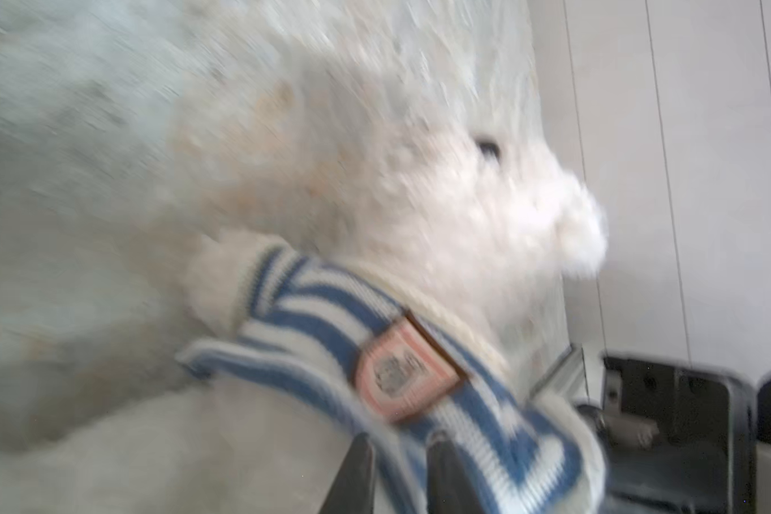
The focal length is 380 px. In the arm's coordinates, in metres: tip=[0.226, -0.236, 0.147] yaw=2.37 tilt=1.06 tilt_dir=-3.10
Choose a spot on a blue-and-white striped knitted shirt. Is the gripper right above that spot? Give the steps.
Blue-and-white striped knitted shirt: at (318, 311)
Going straight down, the gripper lands at: (168, 394)
Error right in the picture: about 0.015 m
Error up in the picture: about 0.034 m
Picture right, in the arm's axes = (cos(yaw), sin(yaw)) = (cos(2.37), sin(2.37)) = (-0.717, 0.697)
Picture up, in the arm's axes = (-sin(yaw), cos(yaw)) = (-0.697, -0.717)
Move = error right * picture right + error up * picture up = 0.015 * (-0.717, 0.697) + 0.034 * (-0.697, -0.717) = (-0.034, -0.014) m
Goal = tip + move = (0.226, -0.236) + (-0.034, -0.014) = (0.192, -0.250) m
Length of the move = sqrt((-0.034)^2 + (-0.014)^2) = 0.037 m
Lined up (within 0.02 m)? 0.037 >= 0.02, so no
